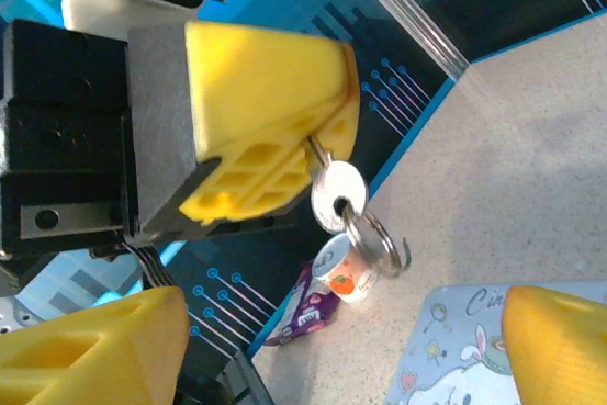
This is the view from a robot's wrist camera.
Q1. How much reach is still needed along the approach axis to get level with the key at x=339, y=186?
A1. Roughly 1.9 centimeters.

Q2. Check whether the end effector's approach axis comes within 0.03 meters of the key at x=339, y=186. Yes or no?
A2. yes

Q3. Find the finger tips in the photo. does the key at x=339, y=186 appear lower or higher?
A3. Higher.

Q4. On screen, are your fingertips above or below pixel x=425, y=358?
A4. Above.

